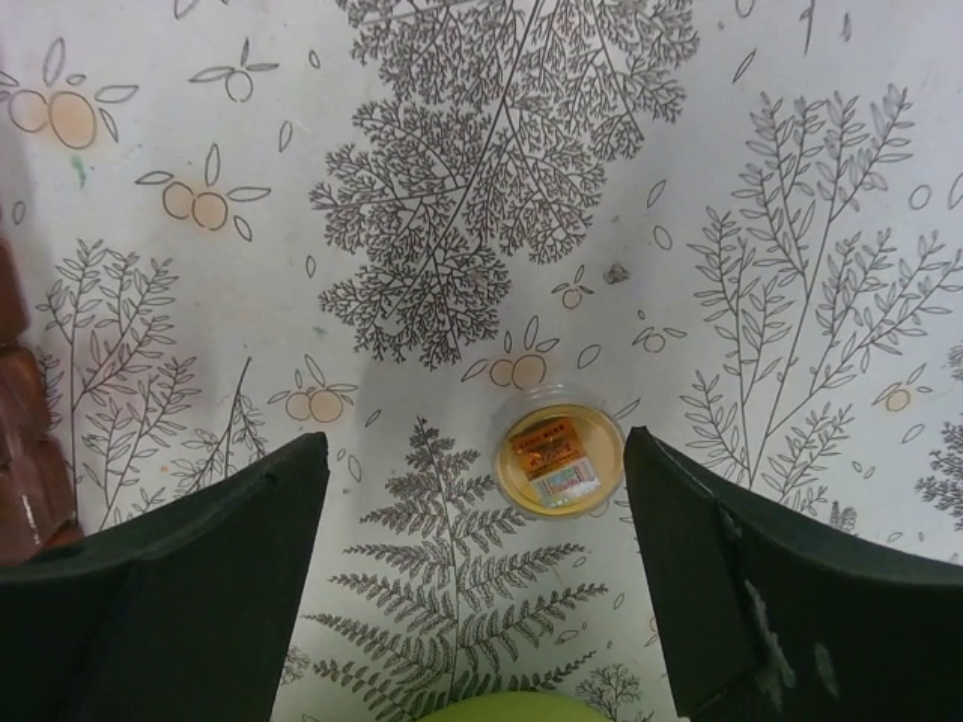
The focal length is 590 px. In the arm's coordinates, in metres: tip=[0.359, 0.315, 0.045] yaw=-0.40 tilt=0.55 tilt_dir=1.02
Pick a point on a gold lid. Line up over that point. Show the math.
Gold lid: at (560, 456)
Where the gripper would land: (469, 403)
Gap right in the image: about 0.024 m
Gap up in the image: about -0.010 m
Image right, in the arm's axes = (cos(yaw), sin(yaw)) = (cos(-0.40), sin(-0.40)) = (0.921, -0.389)
Image up, in the arm's axes = (-sin(yaw), cos(yaw)) = (0.389, 0.921)
Move = gap right * image right + gap up * image up = 0.024 * (0.921, -0.389) + (-0.010) * (0.389, 0.921) = (0.018, -0.019) m
Target = tip + move = (0.359, 0.315) + (0.018, -0.019) = (0.377, 0.296) m
Distance to move = sqrt(0.018^2 + (-0.019)^2) = 0.026 m
Lined up before moving (within 0.02 m)? 0.026 >= 0.02, so no
